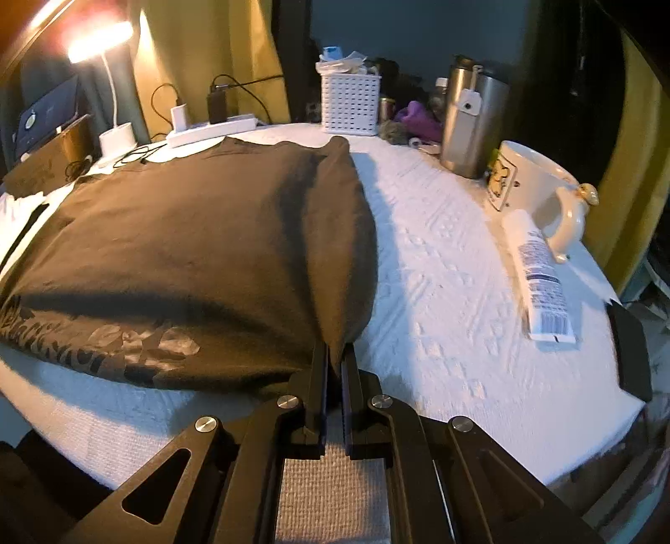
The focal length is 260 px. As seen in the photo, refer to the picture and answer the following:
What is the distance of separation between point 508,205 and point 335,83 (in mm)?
327

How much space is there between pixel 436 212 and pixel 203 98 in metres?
0.520

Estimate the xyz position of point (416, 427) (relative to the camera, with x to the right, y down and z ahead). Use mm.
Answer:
(24, 40, 63)

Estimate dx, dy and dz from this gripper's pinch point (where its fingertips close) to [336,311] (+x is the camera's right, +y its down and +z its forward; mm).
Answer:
(1, -24, 3)

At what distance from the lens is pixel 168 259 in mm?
146

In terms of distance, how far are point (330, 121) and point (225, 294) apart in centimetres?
38.7

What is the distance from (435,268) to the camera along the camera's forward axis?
0.178 m

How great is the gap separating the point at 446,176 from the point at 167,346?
345mm

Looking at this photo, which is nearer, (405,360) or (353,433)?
(353,433)

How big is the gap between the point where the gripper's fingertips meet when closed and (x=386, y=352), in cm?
2.8

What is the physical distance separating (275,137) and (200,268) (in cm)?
34.7

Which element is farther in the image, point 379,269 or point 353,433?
point 379,269

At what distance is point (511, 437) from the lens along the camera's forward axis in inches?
3.76

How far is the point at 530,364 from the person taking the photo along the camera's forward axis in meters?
0.124

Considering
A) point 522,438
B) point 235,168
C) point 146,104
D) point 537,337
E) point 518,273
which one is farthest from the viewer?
point 146,104

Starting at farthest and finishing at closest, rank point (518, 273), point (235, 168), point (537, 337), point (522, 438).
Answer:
point (235, 168) > point (518, 273) > point (537, 337) > point (522, 438)

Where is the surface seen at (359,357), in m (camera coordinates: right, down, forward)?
(0.014, 0.037, 0.132)

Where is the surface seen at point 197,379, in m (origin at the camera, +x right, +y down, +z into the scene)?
(-0.063, 0.043, 0.102)

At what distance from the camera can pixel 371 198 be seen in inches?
9.34

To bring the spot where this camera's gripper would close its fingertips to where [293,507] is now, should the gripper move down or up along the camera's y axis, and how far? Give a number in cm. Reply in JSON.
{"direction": "down", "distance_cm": 5.8}

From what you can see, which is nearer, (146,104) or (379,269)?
(379,269)

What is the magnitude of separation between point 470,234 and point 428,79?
564 millimetres

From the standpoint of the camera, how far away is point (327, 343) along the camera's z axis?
11.9cm

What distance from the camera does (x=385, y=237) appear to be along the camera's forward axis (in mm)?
198

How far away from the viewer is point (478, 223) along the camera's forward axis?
0.222 meters

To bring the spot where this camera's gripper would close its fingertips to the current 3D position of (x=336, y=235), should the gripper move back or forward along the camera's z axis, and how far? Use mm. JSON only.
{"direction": "forward", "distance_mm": 45}

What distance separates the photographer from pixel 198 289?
131 millimetres
